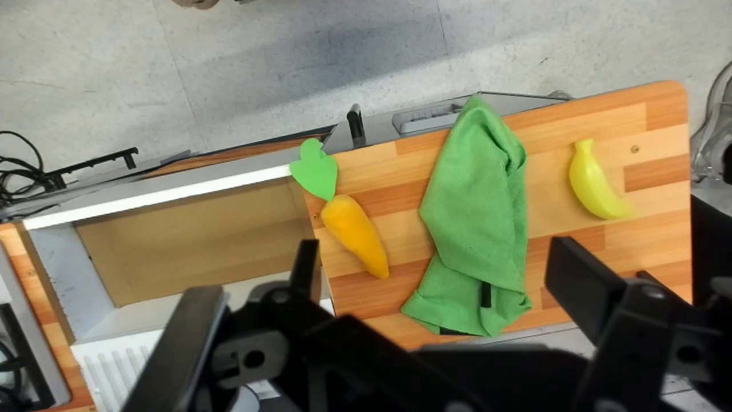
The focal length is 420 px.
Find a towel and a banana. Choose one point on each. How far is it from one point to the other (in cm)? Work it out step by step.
Towel: pixel (480, 217), depth ≈ 44.4 cm
Banana: pixel (594, 186), depth ≈ 42.3 cm
Offset across the image ≈ 11.3 cm
Depth offset = 44.4 − 42.3 = 2.1 cm
Total distance = √(offset across the image² + depth offset²) = √(11.3² + 2.1²) = 11.5 cm
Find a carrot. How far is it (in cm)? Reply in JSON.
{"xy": [357, 234], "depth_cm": 44.2}
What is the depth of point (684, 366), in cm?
11.4
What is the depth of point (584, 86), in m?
0.986
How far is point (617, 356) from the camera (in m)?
0.084
